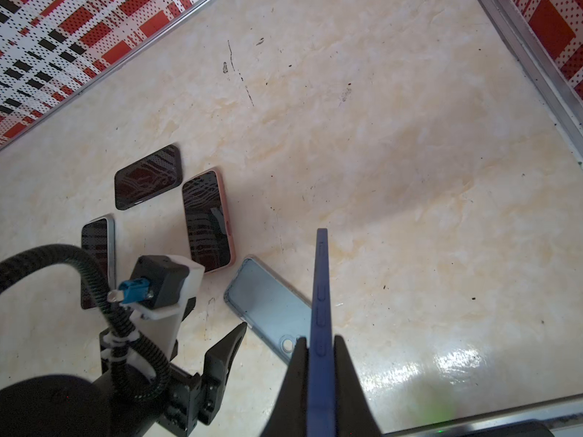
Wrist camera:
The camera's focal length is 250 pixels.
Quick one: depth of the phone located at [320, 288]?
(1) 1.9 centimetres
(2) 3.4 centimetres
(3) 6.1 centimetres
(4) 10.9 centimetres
4
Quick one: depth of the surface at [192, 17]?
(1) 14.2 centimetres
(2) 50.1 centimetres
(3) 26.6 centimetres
2
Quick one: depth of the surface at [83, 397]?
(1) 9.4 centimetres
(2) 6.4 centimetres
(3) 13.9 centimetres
3
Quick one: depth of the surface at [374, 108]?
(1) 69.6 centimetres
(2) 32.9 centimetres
2
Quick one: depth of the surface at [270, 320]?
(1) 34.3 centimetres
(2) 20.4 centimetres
1
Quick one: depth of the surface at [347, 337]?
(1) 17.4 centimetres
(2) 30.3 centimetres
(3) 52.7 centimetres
2
